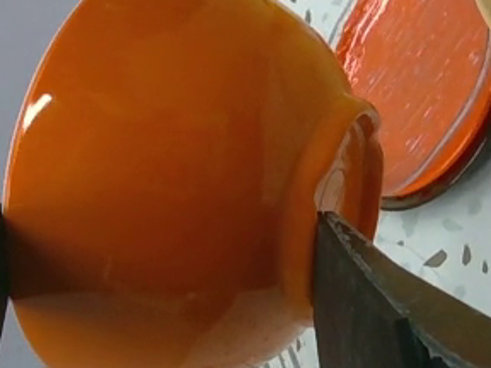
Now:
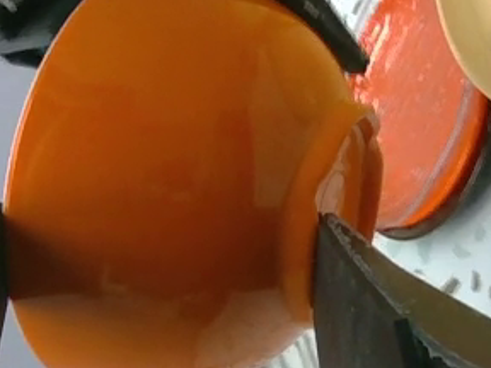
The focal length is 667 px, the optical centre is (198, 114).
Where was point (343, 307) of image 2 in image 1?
on the gripper
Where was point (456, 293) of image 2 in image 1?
[445, 270]
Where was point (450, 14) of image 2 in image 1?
out of view
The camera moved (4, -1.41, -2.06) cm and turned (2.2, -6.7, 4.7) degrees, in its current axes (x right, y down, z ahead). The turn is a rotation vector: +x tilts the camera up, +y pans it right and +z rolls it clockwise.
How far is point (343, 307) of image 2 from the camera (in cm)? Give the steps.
In image 1: it moves with the camera, so can't triangulate
Depth by eye ≈ 11.2 cm
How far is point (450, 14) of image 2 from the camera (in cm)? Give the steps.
In image 1: out of view, so can't triangulate
Depth by eye ≈ 30.0 cm
